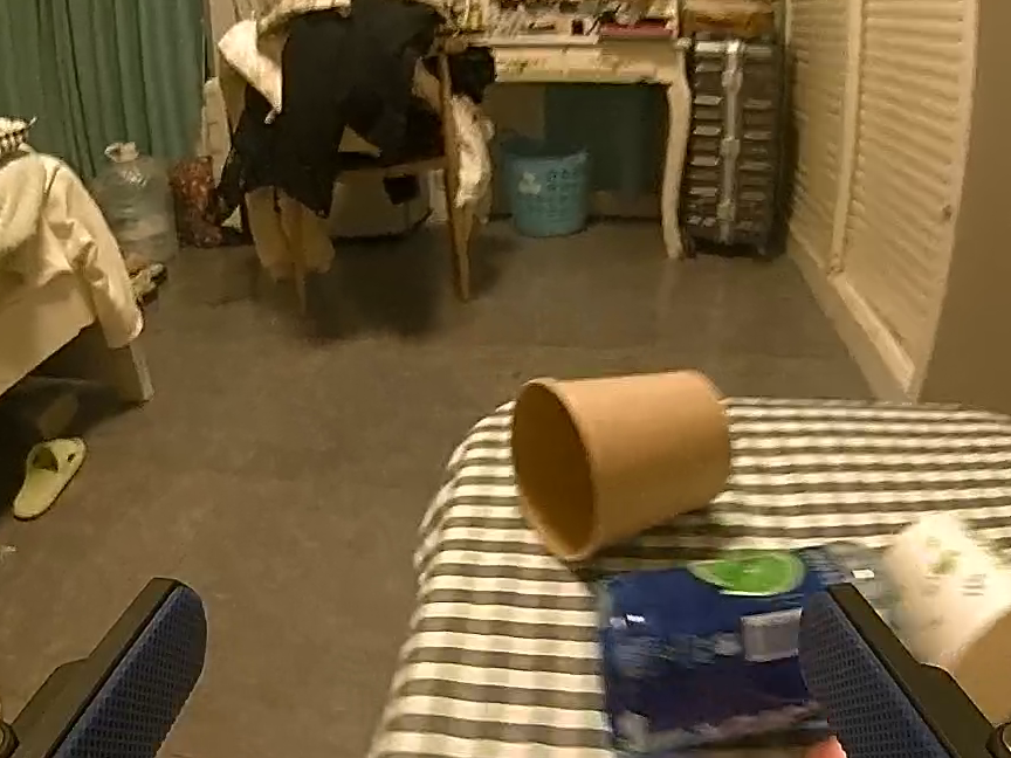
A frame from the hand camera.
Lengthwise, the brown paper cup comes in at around 11 cm.
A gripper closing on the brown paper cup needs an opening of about 8 cm.
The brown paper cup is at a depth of 31 cm.
